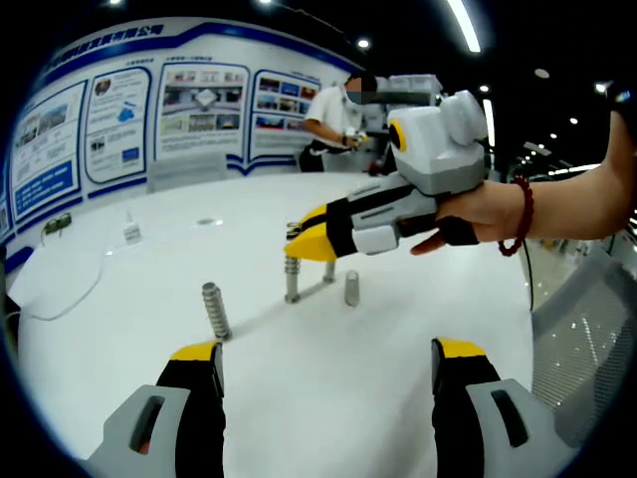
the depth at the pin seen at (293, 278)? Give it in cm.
21.0
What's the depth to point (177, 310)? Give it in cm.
18.2
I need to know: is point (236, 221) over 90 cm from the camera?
no
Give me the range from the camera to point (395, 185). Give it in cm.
17.9
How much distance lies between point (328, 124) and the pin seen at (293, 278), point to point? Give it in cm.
144.9
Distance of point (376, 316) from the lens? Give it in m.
0.211
